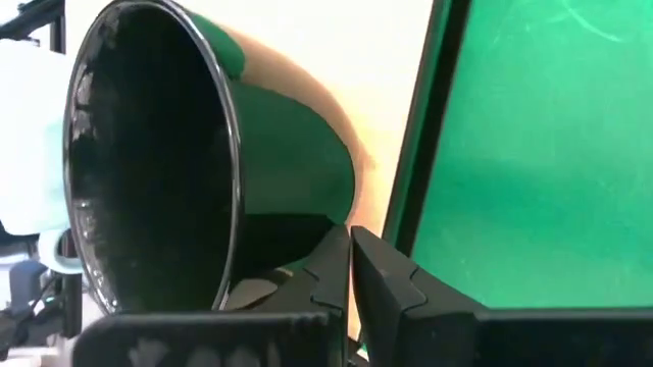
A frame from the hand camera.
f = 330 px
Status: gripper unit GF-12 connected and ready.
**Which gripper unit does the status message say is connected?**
GF-12

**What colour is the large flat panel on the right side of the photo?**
Bright green

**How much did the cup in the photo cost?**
Can't tell from the photo

**What is the distance between the camera and the black mug near column 204, row 162? Report lengths in inches.**
about 6.4 inches

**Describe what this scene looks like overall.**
A dark cup with its open end facing the left is seen close up against a pale surface, with black gripper fingers at the bottom. A flat area with a dark edge fills the right side. Some pale and dark objects are partly visible in the blurry background on the left.

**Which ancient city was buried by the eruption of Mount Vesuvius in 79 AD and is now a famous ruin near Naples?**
The city was Pompeii.

